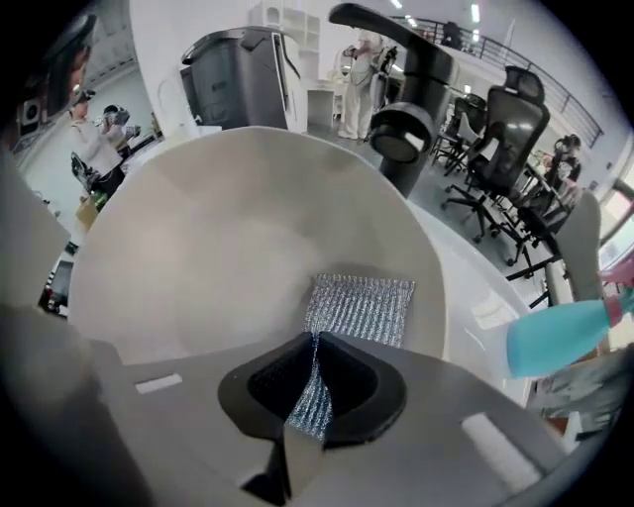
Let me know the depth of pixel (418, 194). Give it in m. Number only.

1.082

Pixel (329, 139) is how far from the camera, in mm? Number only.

1684

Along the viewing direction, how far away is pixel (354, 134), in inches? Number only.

69.7

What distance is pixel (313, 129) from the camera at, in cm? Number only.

195.3

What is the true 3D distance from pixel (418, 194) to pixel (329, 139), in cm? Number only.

139.0

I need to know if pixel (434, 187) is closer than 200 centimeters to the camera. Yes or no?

Yes

